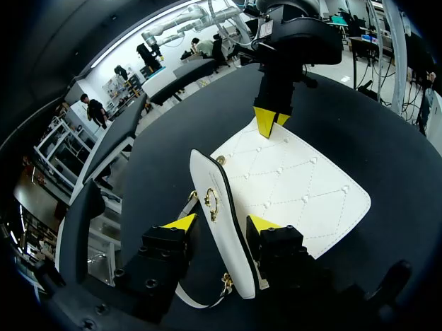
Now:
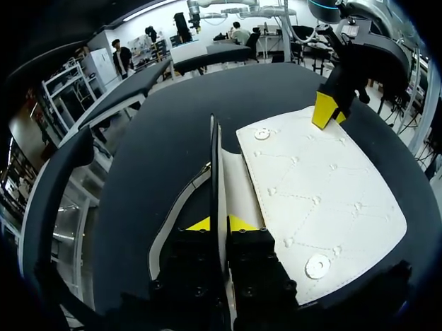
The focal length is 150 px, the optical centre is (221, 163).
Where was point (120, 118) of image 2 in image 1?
[119, 161]
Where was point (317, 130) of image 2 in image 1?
[264, 140]
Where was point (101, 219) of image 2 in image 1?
[126, 256]
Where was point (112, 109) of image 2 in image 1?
[108, 158]
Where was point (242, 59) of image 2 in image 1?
[211, 71]
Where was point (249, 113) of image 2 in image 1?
[216, 135]
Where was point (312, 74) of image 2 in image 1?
hidden
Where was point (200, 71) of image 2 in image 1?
[176, 96]
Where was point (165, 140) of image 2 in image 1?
[156, 180]
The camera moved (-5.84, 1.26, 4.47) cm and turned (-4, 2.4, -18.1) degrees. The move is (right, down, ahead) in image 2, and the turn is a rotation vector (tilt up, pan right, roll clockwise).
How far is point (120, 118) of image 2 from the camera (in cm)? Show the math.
In image 1: (119, 161)
Lens distortion: too large to triangulate
Estimated depth ≈ 260.0 cm
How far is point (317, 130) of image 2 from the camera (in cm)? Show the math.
In image 1: (264, 140)
Lens distortion: too large to triangulate
Estimated depth ≈ 15.5 cm
